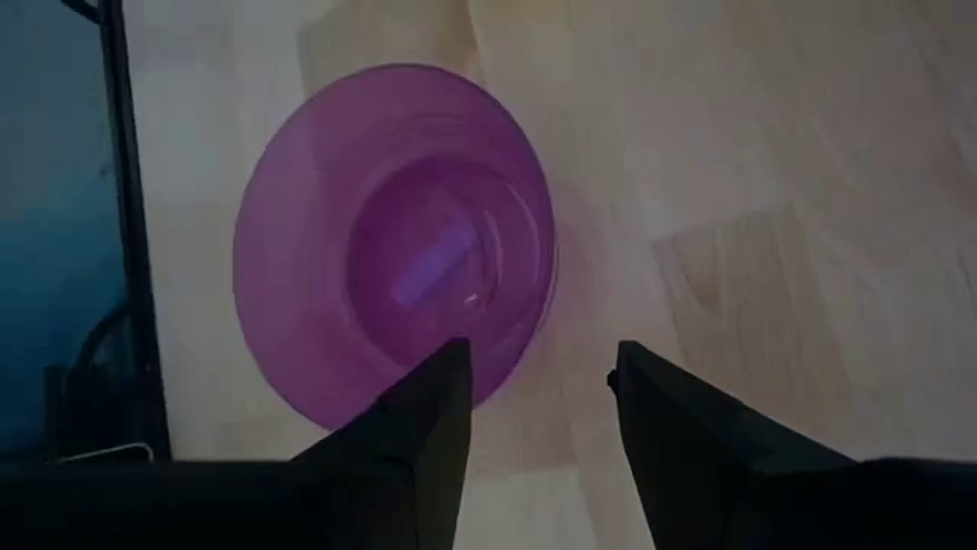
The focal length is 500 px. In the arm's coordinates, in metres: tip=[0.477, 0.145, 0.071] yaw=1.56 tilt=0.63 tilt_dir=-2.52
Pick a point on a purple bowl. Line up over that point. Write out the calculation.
Purple bowl: at (394, 246)
Spot straight below the gripper: (601, 355)
Error right in the picture ≈ -0.077 m
Error up in the picture ≈ 0.042 m
Picture right, in the arm's axes = (cos(yaw), sin(yaw)) = (cos(1.56), sin(1.56)) = (0.011, 1.000)
Picture up, in the arm's axes = (-sin(yaw), cos(yaw)) = (-1.000, 0.011)
Move = error right × picture right + error up × picture up = -0.077 × (0.011, 1.000) + 0.042 × (-1.000, 0.011) = (-0.043, -0.077) m
Goal = tip + move = (0.477, 0.145) + (-0.043, -0.077) = (0.434, 0.068) m
Distance to move = √((-0.043)² + (-0.077)²) = 0.088 m
Lined up already (within 0.02 m)? 0.088 ≥ 0.02, so no
